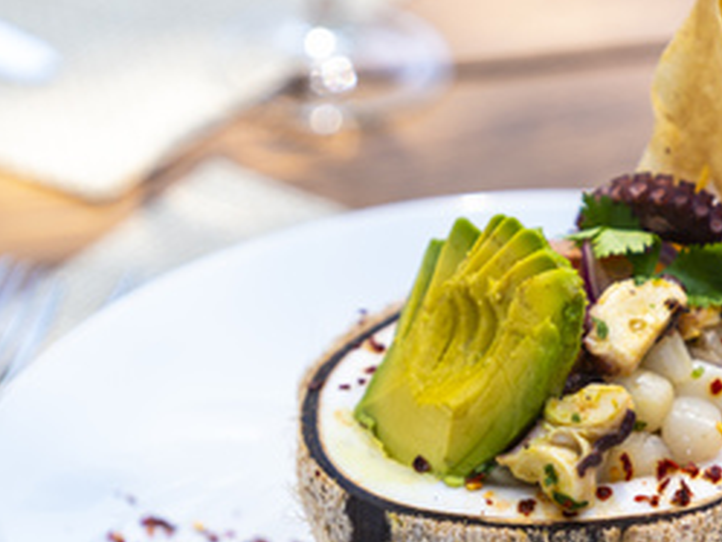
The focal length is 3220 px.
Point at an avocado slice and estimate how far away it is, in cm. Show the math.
Location: (476, 349)
Opposite edges: (410, 465), (540, 233)
Size in pixels = sqrt((540 - 410)^2 + (465 - 233)^2) = 266 px
Physical size: about 5.7 cm
Depth = focal length * physical size / size in pixels = 3220 * 5.7 / 266 = 69.0 cm
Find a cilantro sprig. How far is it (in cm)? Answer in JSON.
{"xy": [685, 262], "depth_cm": 71.8}
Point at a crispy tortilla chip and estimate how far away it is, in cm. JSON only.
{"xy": [720, 76], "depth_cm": 72.5}
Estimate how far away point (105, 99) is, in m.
0.98
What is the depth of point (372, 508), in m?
0.69
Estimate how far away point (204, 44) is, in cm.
101.6
